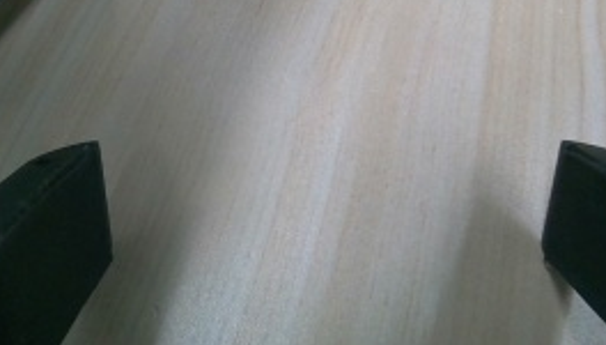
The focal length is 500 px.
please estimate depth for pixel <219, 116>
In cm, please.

11.2 cm

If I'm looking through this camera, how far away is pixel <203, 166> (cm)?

10.7 cm

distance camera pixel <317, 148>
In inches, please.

4.3 in

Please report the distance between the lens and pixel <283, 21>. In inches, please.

4.9 in

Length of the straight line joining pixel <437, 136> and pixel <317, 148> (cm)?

2.7 cm

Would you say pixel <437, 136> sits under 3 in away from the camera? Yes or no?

no

